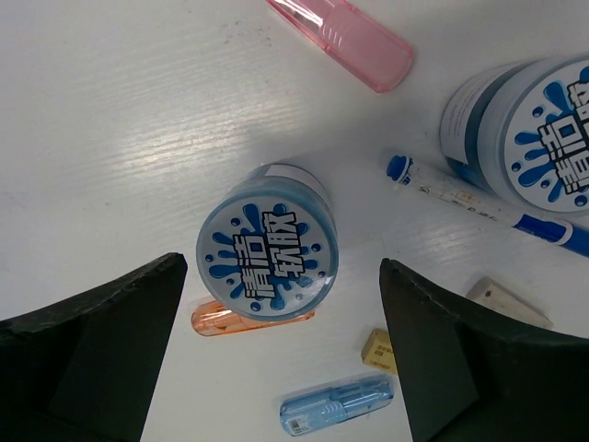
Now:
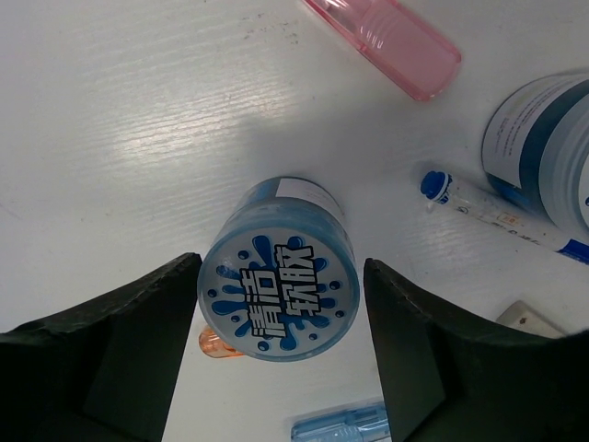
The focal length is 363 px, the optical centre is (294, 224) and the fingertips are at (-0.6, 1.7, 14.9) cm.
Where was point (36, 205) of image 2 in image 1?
[40, 197]
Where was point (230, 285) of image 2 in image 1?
[225, 250]
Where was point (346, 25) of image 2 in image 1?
[310, 28]
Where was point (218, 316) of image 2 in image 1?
[215, 279]
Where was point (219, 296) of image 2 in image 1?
[215, 261]
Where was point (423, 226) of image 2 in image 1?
[393, 206]
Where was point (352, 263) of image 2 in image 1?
[331, 229]
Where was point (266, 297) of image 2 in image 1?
[256, 261]
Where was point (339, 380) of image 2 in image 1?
[323, 358]
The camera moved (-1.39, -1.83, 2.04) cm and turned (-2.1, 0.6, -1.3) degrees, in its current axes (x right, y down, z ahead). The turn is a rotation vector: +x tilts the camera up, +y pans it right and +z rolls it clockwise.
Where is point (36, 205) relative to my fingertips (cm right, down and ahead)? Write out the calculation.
Same point in image 1: (40, 197)
Lens distortion: small
Corrected for the turn = (40, 197) rotated by (2.1, -0.6, 1.3) degrees = (34, 177)
Disparity in y = 177 - 205 = -28 px
Pixels from centre = 177 - 224 = -47 px
Depth = (focal length * move down - pixels from centre * move ahead) / disparity = (363 * (-1.83) - (-47) * 2.04) / (-28) = (-664.29 - (-95.88)) / (-28) = -568.41 / (-28) = 20.3 cm
Right of the camera: about -14.7 cm
Down from the camera: about -1.1 cm
Offset = (right, down, depth) - fingertips = (-14.7, -1.1, 20.3) - (-0.6, 1.7, 14.9) = (-14.1, -2.8, 5.4) cm
Is that point where the fingertips would close? no
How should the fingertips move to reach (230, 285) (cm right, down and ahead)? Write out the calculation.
Same point in image 1: (225, 250)
Lens distortion: small
Corrected for the turn = (225, 250) rotated by (2.1, -0.6, 1.3) degrees = (221, 235)
Disparity in y = 235 - 285 = -50 px
Pixels from centre = 235 - 224 = 11 px
Depth = (focal length * move down - pixels from centre * move ahead) / disparity = (363 * (-1.83) - 11 * 2.04) / (-50) = (-664.29 - 22.44) / (-50) = -686.73 / (-50) = 13.7 cm
Right of the camera = (x - centre x) * depth / focal length = (230 - 294) * 13.7 / 363 = -2.4 cm
Down from the camera = (y - centre y) * depth / focal length = (285 - 224) * 13.7 / 363 = 2.3 cm
Offset = (right, down, depth) - fingertips = (-2.4, 2.3, 13.7) - (-0.6, 1.7, 14.9) = (-1.8, 0.6, -1.2) cm
Is that point where the fingertips would close? yes
